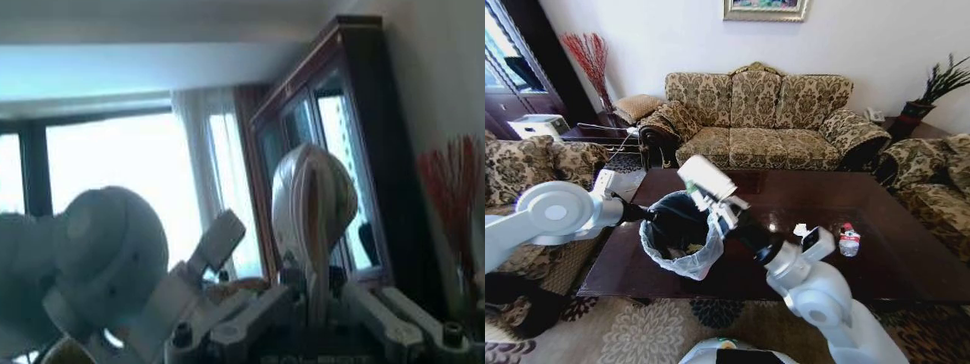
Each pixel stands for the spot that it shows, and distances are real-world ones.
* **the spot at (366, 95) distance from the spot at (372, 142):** 0.8 feet
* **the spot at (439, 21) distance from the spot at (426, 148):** 2.0 feet
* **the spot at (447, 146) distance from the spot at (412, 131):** 1.0 feet
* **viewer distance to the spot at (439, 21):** 7.7 feet
